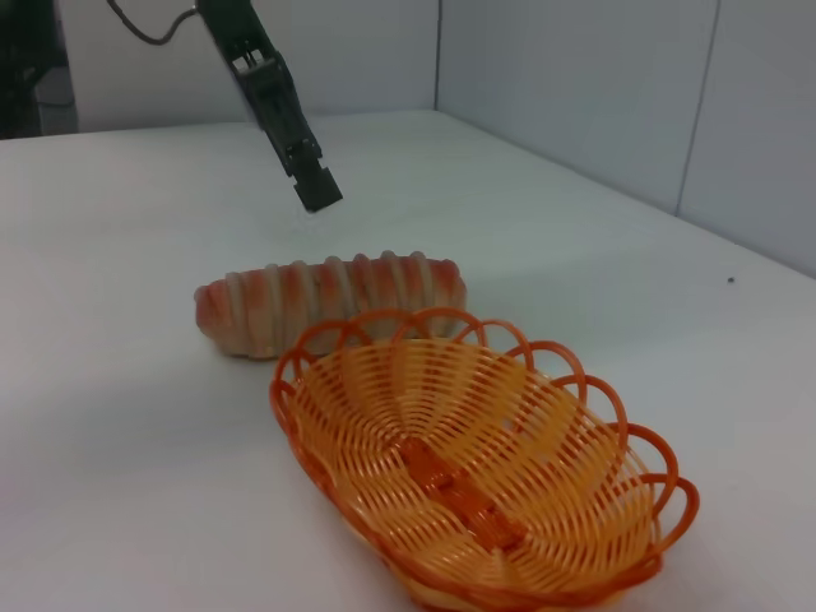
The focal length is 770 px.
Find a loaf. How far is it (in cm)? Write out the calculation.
Pixel: (324, 298)
Endpoints: (198, 326), (461, 275)
Span in the image = sqrt((461 - 198)**2 + (326 - 275)**2) = 268 px
True span ~ 14.1 cm
Depth = focal length * true span / span in the image = 770 * 14.1 / 268 = 40.5 cm
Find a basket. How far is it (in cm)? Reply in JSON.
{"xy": [472, 473], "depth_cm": 30.9}
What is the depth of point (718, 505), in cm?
30.9
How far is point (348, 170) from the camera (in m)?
0.702
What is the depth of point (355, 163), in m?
0.720
